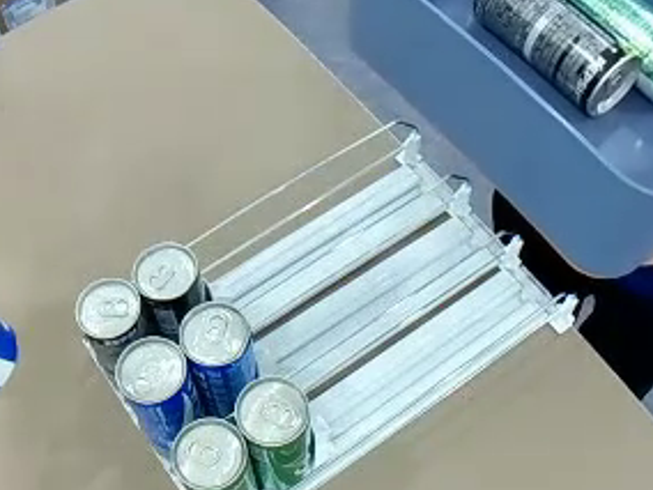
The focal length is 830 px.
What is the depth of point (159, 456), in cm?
69.9
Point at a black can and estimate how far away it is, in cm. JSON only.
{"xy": [168, 274], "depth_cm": 63.2}
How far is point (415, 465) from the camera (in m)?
0.69
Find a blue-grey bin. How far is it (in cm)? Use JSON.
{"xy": [612, 182], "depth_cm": 42.6}
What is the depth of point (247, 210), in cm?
80.5
